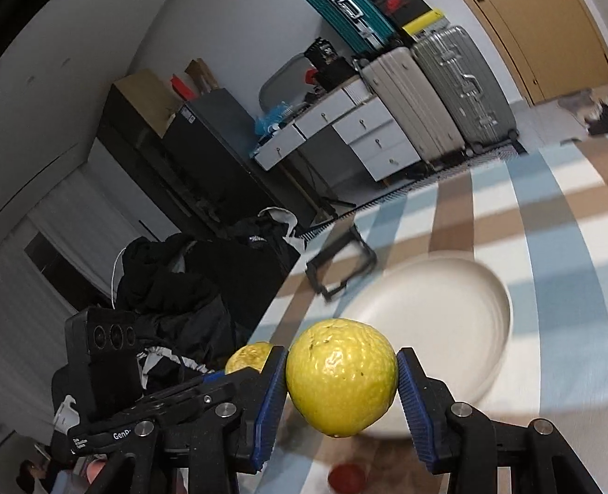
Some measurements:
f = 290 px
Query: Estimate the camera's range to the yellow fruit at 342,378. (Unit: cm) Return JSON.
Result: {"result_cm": 9.3}
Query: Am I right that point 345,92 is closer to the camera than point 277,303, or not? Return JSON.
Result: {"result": false}
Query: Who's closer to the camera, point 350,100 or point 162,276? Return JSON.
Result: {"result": "point 162,276"}
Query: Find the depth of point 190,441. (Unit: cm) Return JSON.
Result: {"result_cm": 6.4}
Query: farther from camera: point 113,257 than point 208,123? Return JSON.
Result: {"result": true}
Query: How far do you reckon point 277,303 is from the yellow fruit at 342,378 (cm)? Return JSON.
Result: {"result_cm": 46.4}
